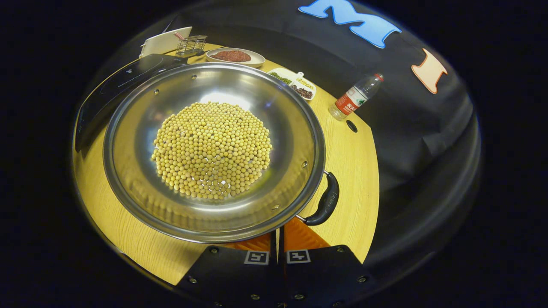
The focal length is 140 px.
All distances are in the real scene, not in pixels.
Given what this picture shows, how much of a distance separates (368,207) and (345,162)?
0.462 feet

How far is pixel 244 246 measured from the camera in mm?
75

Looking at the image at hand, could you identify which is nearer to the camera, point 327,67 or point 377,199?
point 377,199

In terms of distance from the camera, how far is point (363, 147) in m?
0.373

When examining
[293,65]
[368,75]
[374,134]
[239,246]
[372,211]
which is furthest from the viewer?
[374,134]

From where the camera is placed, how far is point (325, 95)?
0.455 meters

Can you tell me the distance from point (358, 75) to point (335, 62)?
10.1 centimetres

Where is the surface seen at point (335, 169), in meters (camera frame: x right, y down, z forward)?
(0.129, 0.029, 0.271)

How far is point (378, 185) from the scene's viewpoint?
1.021ft

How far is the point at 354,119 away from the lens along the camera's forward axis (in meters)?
0.456

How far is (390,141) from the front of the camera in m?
0.483

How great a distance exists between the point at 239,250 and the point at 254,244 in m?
0.017

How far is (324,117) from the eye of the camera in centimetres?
36.0

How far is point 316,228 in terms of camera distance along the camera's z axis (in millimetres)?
185

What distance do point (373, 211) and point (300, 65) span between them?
0.605 metres

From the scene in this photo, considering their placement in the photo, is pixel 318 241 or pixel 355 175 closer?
pixel 318 241

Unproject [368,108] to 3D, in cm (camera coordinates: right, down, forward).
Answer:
(38.8, -22.8, 44.4)

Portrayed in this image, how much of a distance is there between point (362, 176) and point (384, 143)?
38.9 centimetres

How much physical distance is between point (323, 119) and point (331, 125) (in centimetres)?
3.0

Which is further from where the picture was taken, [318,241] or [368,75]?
[368,75]

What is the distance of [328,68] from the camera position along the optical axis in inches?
15.39

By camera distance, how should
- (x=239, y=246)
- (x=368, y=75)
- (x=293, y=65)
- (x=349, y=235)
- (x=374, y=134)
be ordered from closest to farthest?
(x=239, y=246) < (x=349, y=235) < (x=368, y=75) < (x=293, y=65) < (x=374, y=134)

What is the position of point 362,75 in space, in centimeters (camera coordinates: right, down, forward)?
(32.7, -34.7, 34.6)
